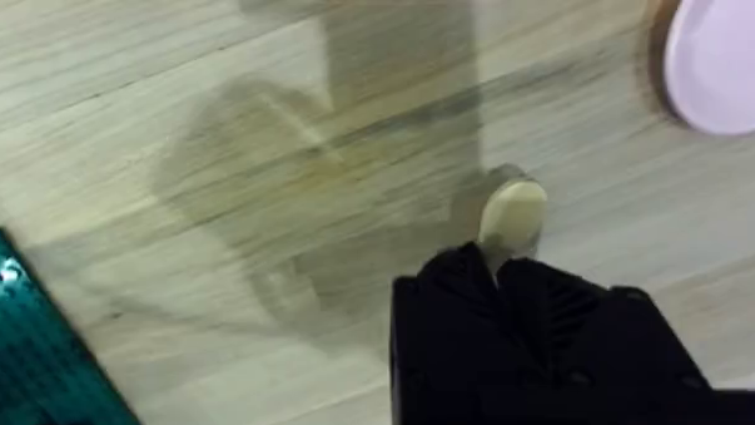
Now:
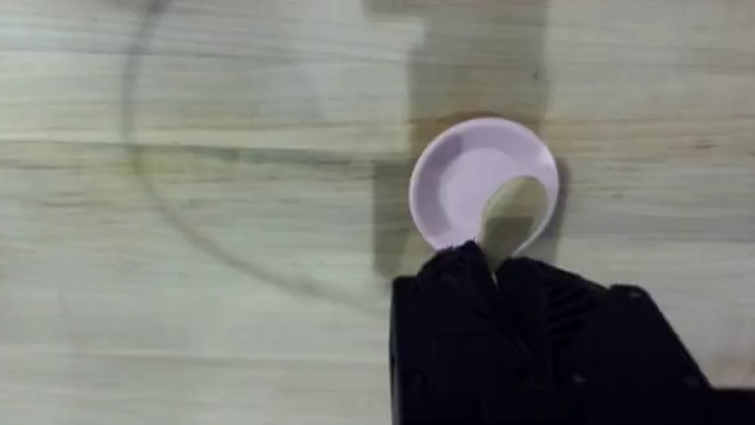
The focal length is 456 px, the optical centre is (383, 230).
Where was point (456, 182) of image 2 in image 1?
[711, 38]
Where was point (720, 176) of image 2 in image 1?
out of view
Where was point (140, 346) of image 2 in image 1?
[366, 384]
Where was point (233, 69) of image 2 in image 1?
[402, 0]
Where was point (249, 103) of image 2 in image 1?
[431, 38]
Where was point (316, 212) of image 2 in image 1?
[537, 148]
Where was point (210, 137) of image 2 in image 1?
[392, 103]
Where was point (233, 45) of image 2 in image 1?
out of view
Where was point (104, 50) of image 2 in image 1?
[234, 40]
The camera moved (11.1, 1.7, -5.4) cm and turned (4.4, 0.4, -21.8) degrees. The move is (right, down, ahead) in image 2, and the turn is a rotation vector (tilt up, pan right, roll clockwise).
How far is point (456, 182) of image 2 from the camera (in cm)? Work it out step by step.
Same point in image 1: (711, 38)
Lens distortion: small
Without the rotation = (711, 38) rotated by (-4.4, -0.4, 21.8) degrees = (741, 208)
Parallax in x = 741 - 456 = 285 px
Pixels from centre = 741 - 383 = 358 px
Depth = (focal length * move right - pixels from centre * move ahead) / parallax = (456 * 11.1 - 358 * (-5.4)) / 285 = (5061.6 - (-1933.2)) / 285 = 6994.8 / 285 = 24.5 cm
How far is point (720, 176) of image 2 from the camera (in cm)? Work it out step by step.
Same point in image 1: out of view, so can't triangulate
Depth ~ 25.1 cm
